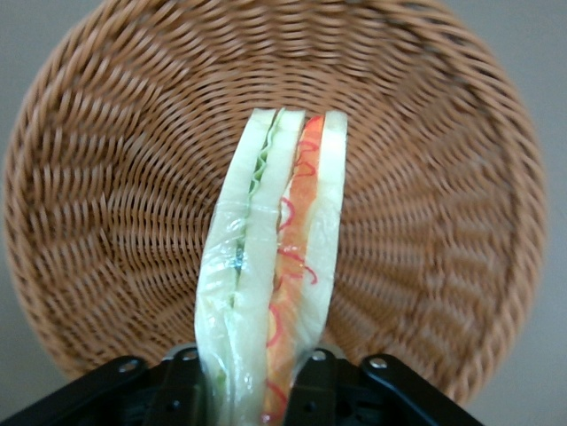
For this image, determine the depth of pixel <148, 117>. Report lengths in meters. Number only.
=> 0.215
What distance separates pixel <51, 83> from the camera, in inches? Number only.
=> 6.7
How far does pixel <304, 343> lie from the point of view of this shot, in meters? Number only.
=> 0.118
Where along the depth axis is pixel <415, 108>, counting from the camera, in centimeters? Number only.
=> 20.1
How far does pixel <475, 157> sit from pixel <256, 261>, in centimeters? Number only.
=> 13.9
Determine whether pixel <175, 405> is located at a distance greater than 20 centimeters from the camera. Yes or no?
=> no
